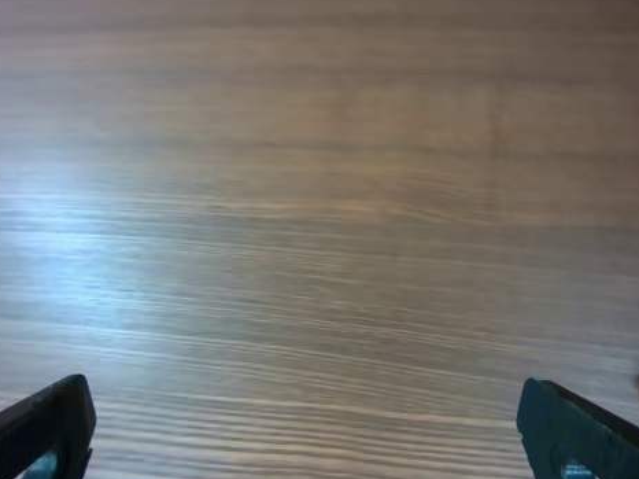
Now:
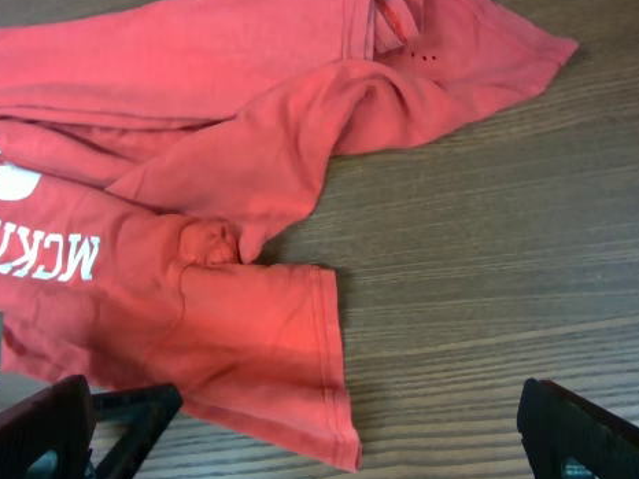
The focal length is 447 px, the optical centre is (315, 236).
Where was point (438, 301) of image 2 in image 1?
[427, 367]
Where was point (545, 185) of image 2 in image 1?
[556, 276]
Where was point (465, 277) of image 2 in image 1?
[460, 349]
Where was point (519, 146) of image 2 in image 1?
[537, 231]
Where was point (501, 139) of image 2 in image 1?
[521, 220]
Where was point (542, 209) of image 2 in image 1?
[549, 298]
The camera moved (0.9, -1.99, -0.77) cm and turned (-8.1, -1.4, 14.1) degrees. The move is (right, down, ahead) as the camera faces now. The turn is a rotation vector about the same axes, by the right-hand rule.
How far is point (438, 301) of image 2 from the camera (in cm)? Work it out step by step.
In image 1: (427, 367)
Lens distortion: small
Corrected for the turn = (427, 367) rotated by (8.1, 1.4, -14.1) degrees = (456, 270)
Disparity in y = 270 − 301 = -31 px
Pixels from centre = 270 − 236 = 34 px
Depth = (focal length × move down − pixels from centre × move ahead) / disparity = (447 × (-1.99) − 34 × (-0.77)) / (-31) = (-889.53 − (-26.18)) / (-31) = -863.35 / (-31) = 27.9 cm
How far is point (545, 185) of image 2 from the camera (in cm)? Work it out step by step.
In image 1: (556, 276)
Lens distortion: small
Corrected for the turn = (556, 276) rotated by (8.1, 1.4, -14.1) degrees = (567, 151)
Disparity in y = 151 − 185 = -34 px
Pixels from centre = 151 − 236 = -85 px
Depth = (focal length × move down − pixels from centre × move ahead) / disparity = (447 × (-1.99) − (-85) × (-0.77)) / (-34) = (-889.53 − 65.45) / (-34) = -954.98 / (-34) = 28.1 cm
